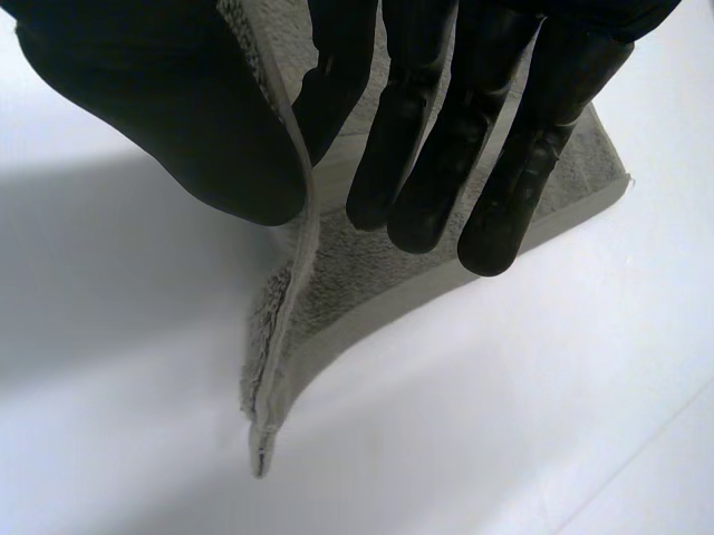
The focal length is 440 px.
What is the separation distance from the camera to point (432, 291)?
29.0 cm

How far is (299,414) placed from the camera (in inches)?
9.61

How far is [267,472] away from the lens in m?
0.234

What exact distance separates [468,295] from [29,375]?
0.825 ft

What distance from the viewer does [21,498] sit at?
18.7cm

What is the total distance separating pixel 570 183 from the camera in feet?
1.191

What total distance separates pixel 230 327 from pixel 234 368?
2.2 centimetres

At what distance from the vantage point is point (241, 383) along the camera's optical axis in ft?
0.754

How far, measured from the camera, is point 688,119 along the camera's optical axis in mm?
484

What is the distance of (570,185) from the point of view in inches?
14.28

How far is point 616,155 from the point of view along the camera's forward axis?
15.80 inches

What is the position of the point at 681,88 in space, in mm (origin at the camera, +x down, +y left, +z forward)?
(-195, -365, 484)

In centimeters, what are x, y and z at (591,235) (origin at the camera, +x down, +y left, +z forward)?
(-2.4, -20.4, 37.3)

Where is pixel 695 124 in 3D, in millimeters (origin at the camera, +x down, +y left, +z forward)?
(-158, -387, 492)
